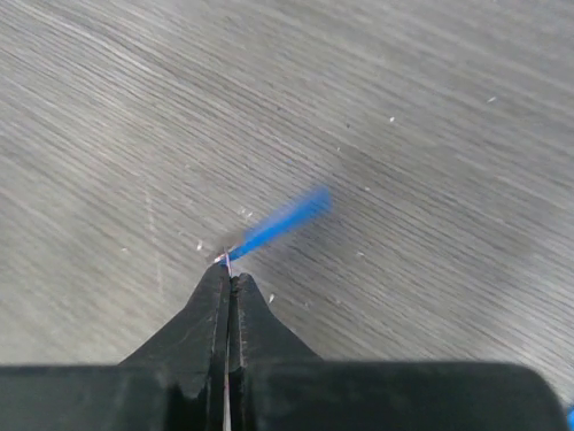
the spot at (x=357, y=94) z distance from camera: 7.3 in
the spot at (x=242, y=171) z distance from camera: 7.5 in
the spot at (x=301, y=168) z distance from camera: 7.4 in
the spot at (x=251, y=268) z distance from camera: 7.5 in
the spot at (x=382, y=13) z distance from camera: 7.2 in
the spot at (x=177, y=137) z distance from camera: 7.7 in
